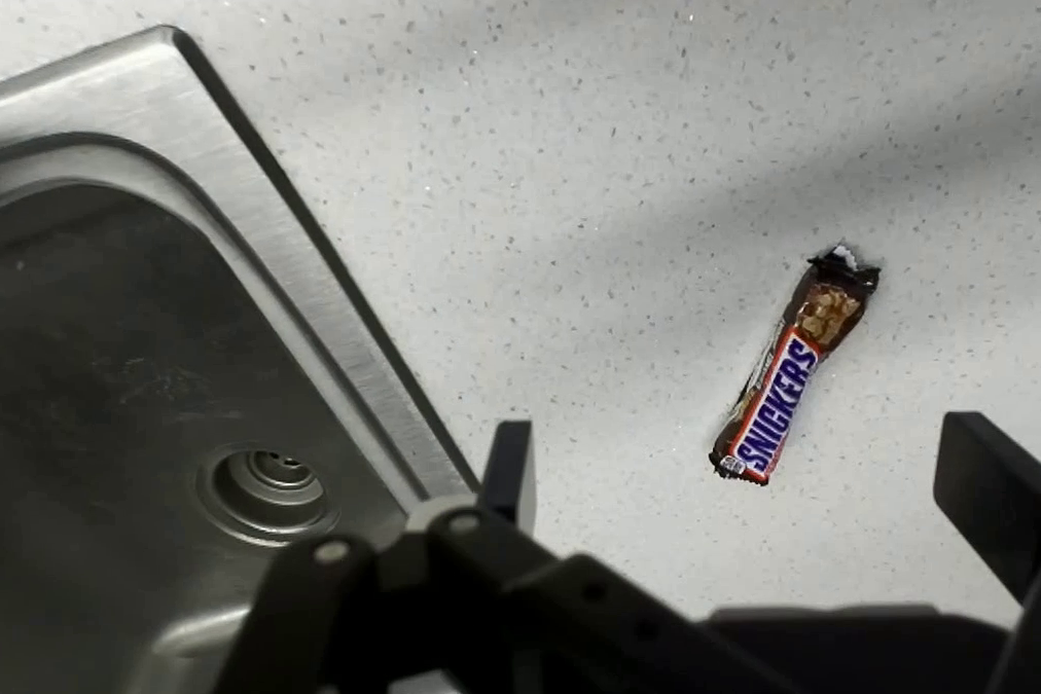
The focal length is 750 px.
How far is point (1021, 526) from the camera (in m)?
0.13
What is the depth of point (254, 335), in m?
0.50
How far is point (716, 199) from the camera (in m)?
0.32
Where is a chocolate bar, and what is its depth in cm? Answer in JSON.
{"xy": [828, 304], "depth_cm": 33.3}
